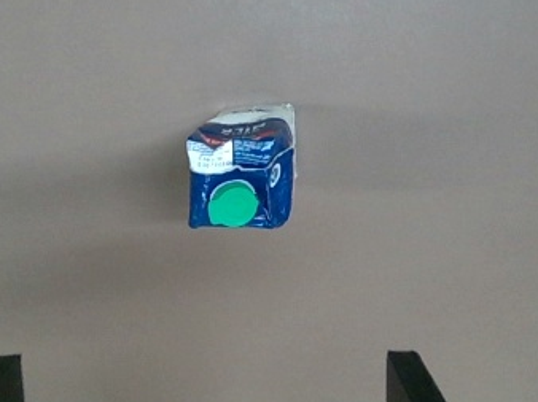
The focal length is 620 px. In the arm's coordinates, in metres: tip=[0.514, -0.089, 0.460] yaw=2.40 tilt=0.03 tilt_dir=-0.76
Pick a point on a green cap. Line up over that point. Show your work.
Green cap: at (233, 204)
Going straight down, the gripper lands at: (237, 182)
Offset right in the image: about -0.004 m
Offset up in the image: about -0.015 m
Image right, in the arm's axes = (cos(yaw), sin(yaw)) = (cos(2.40), sin(2.40)) = (-0.737, 0.675)
Image up, in the arm's axes = (-sin(yaw), cos(yaw)) = (-0.675, -0.737)
Move = offset right * image right + offset up * image up = -0.004 * (-0.737, 0.675) + (-0.015) * (-0.675, -0.737) = (0.013, 0.008) m
New position = tip + move = (0.514, -0.089) + (0.013, 0.008) = (0.527, -0.081) m
Length of the move = sqrt(0.013^2 + 0.008^2) = 0.015 m
Lined up already (within 0.02 m)? 0.015 < 0.02, so yes
